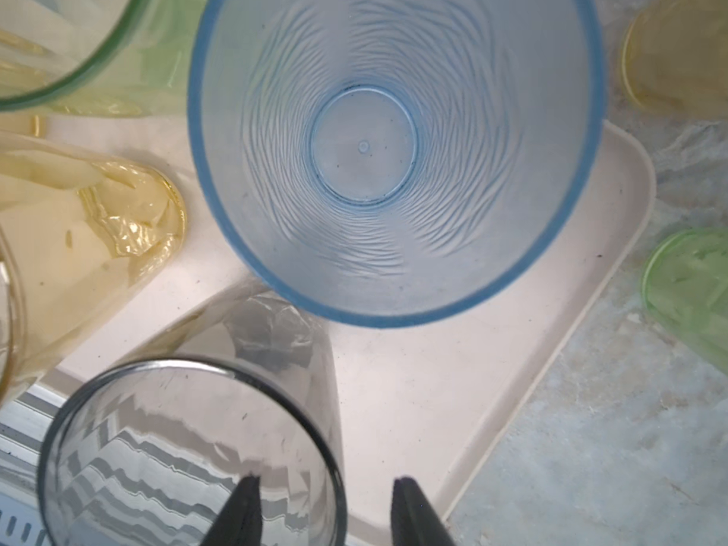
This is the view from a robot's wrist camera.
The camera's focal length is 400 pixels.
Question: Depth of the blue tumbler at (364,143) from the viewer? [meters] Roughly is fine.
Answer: 0.22 m, roughly.

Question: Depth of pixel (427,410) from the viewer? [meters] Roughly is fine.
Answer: 0.26 m, roughly.

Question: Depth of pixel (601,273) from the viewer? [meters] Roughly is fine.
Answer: 0.24 m, roughly.

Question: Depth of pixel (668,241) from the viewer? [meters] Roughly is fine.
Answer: 0.24 m, roughly.

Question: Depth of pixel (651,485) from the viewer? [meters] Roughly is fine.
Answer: 0.28 m, roughly.

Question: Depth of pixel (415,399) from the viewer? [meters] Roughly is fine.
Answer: 0.25 m, roughly.

